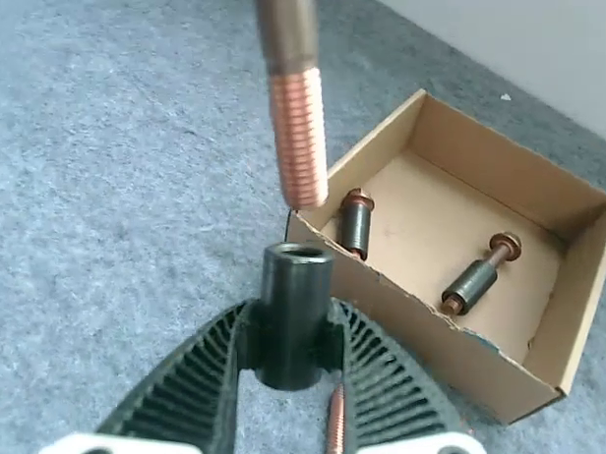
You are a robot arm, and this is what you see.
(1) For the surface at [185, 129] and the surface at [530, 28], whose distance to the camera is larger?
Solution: surface at [530, 28]
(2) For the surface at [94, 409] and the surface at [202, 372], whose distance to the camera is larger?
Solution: surface at [94, 409]
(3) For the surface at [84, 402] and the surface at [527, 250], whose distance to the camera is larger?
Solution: surface at [527, 250]
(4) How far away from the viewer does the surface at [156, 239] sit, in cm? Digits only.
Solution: 26.5
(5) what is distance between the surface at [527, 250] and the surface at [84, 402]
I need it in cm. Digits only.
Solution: 28.0
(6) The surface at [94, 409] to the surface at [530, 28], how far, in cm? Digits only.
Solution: 44.3
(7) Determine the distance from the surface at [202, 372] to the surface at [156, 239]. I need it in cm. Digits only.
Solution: 18.6
